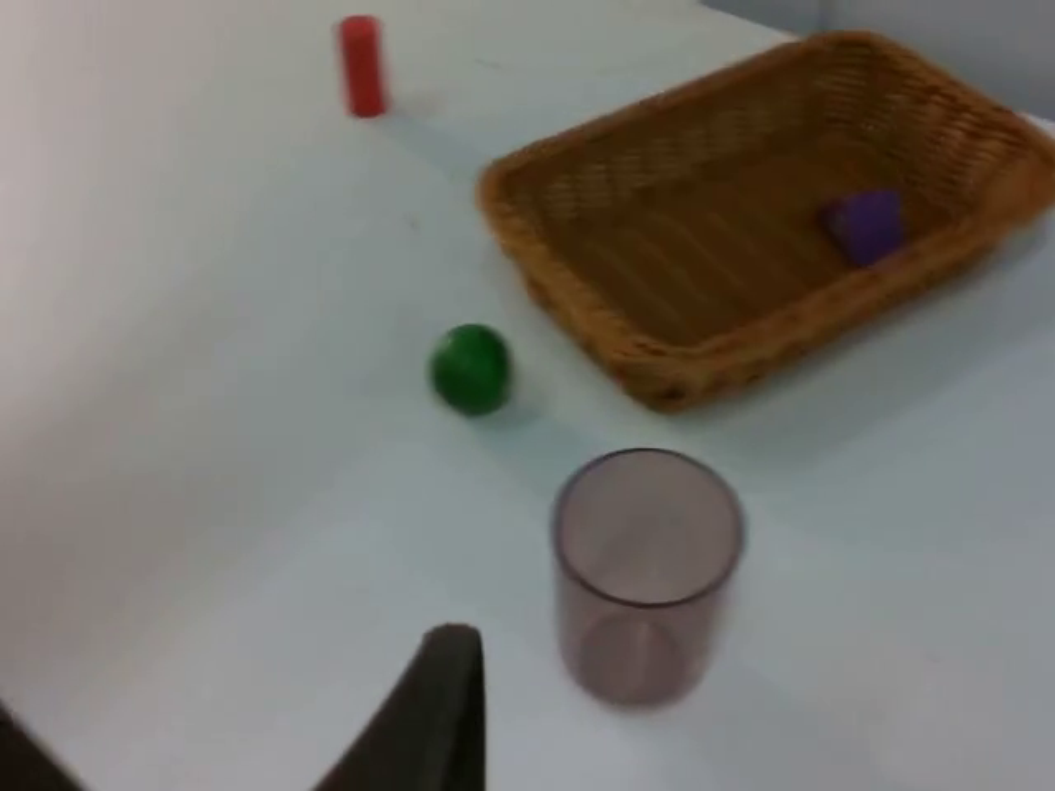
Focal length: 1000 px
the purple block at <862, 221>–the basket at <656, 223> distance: 0.12 m
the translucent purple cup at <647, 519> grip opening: 0.06 m
